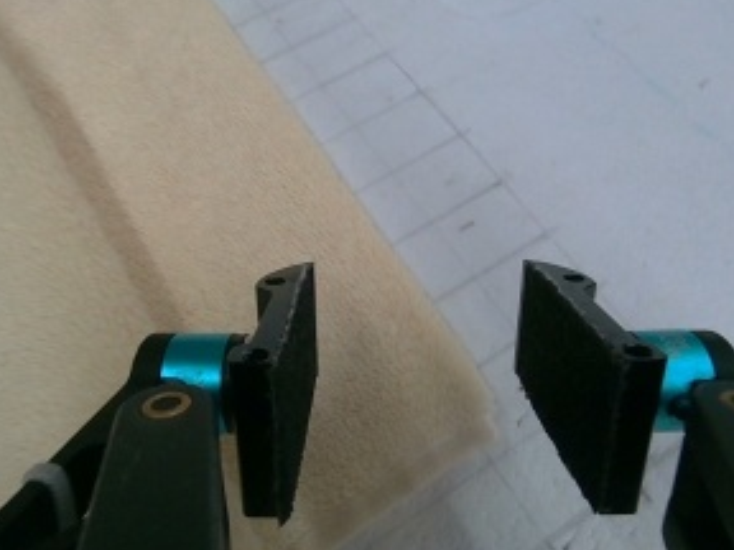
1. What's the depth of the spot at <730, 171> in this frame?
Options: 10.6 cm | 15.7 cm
15.7 cm
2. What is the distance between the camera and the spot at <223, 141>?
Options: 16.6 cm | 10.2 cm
16.6 cm
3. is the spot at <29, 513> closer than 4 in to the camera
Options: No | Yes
Yes
